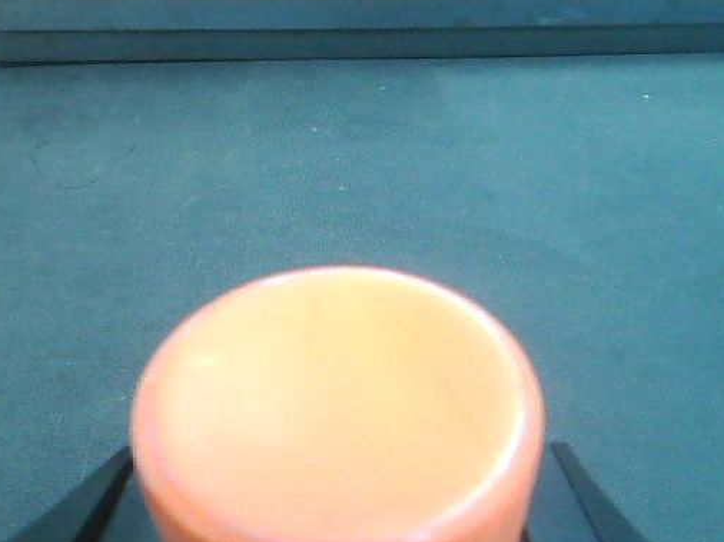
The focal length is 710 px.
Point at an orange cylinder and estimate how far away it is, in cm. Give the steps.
Position in the image: (336, 406)
Edge pixels: (135, 464), (538, 464)
Size in the image = 538 − 135 = 403 px
True size ≈ 4.5 cm
Distance = focal length × true size ÷ size in the image = 710 × 4.5 ÷ 403 = 7.9 cm
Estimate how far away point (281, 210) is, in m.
0.66
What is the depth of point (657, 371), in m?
0.52
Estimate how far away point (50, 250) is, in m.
0.61
